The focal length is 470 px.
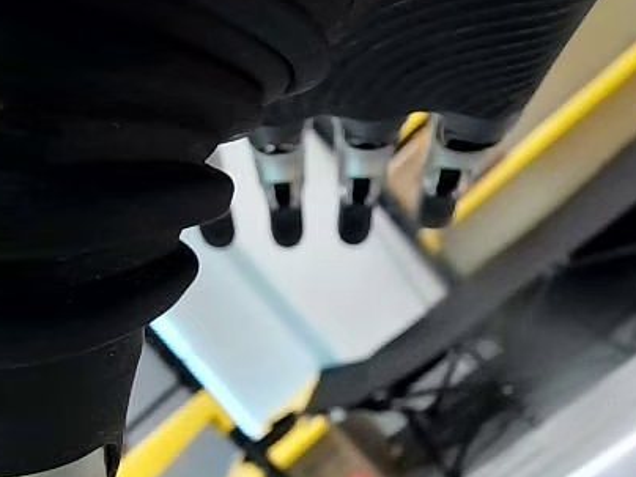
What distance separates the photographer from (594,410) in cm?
117.8

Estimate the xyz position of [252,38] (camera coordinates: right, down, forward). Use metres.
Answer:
(-0.008, -0.023, 0.059)

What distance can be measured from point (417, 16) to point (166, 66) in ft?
0.132

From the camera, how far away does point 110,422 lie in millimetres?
76

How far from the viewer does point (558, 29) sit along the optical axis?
0.277 feet

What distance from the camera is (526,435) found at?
1281 mm

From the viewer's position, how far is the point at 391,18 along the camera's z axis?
0.075 metres

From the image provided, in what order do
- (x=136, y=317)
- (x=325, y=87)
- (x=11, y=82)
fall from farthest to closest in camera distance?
1. (x=325, y=87)
2. (x=136, y=317)
3. (x=11, y=82)

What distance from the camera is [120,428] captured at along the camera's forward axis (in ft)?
0.264

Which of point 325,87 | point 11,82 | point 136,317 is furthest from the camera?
point 325,87

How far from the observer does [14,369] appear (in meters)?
0.061

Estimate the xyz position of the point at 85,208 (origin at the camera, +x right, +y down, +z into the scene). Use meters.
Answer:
(-0.026, -0.003, 0.053)

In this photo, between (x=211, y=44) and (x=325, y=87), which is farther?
(x=325, y=87)

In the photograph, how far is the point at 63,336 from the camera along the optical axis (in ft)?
0.191

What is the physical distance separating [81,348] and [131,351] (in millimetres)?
14

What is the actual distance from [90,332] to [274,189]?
0.340 feet

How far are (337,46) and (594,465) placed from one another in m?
0.462

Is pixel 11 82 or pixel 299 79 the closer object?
pixel 11 82

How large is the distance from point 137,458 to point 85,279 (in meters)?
0.745

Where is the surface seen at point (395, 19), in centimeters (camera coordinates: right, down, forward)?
(1.1, -3.1, 7.5)

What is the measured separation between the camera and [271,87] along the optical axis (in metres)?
0.070

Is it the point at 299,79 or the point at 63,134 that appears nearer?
the point at 63,134
